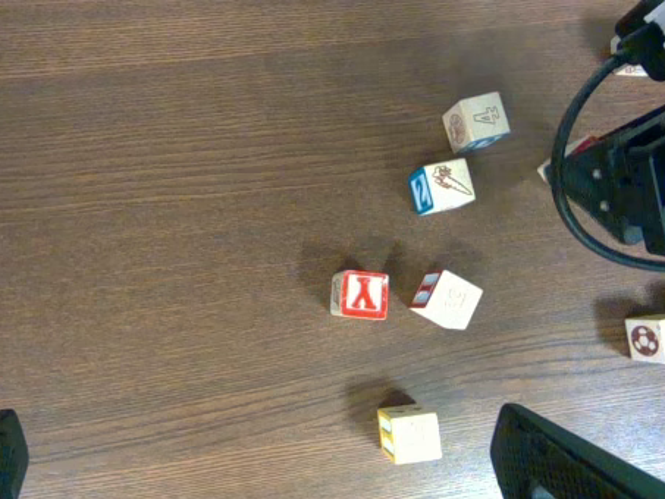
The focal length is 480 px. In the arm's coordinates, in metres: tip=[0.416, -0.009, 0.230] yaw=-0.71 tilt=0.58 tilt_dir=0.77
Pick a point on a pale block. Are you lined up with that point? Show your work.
Pale block: pixel (664, 336)
Spot straight below the gripper: (240, 355)
Offset right in the picture ≈ 0.292 m
Offset up in the picture ≈ 0.015 m
Picture right, in the arm's axes = (cos(yaw), sin(yaw)) = (cos(-0.71), sin(-0.71)) = (0.758, -0.652)
Picture up, in the arm's axes = (-sin(yaw), cos(yaw)) = (0.652, 0.758)
Move = offset right × picture right + offset up × picture up = 0.292 × (0.758, -0.652) + 0.015 × (0.652, 0.758) = (0.231, -0.179) m
Target = tip + move = (0.416, -0.009) + (0.231, -0.179) = (0.647, -0.188) m
Distance to move = √(0.231² + (-0.179)²) = 0.292 m
Lined up (within 0.02 m)? 0.292 ≥ 0.02, so no
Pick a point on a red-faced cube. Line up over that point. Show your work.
Red-faced cube: pixel (360, 286)
Spot straight below the gripper: (240, 355)
Offset right in the picture ≈ 0.077 m
Offset up in the picture ≈ 0.047 m
Picture right, in the arm's axes = (cos(yaw), sin(yaw)) = (cos(-0.71), sin(-0.71)) = (0.758, -0.652)
Picture up, in the arm's axes = (-sin(yaw), cos(yaw)) = (0.652, 0.758)
Move = offset right × picture right + offset up × picture up = 0.077 × (0.758, -0.652) + 0.047 × (0.652, 0.758) = (0.089, -0.015) m
Target = tip + move = (0.416, -0.009) + (0.089, -0.015) = (0.505, -0.024) m
Distance to move = √(0.089² + (-0.015)²) = 0.090 m
Lined up before the move (within 0.02 m)? 0.090 ≥ 0.02, so no
